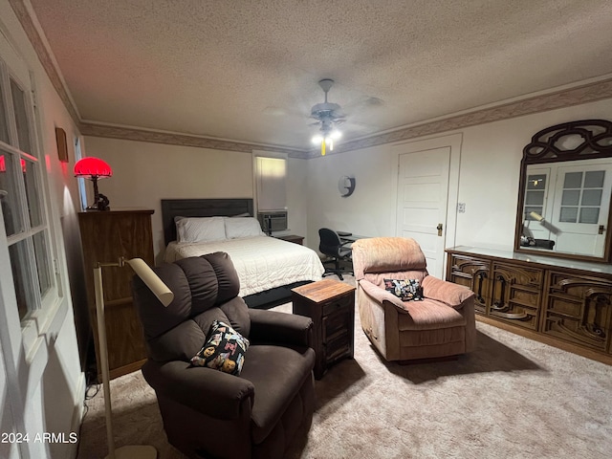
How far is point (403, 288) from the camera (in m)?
2.46
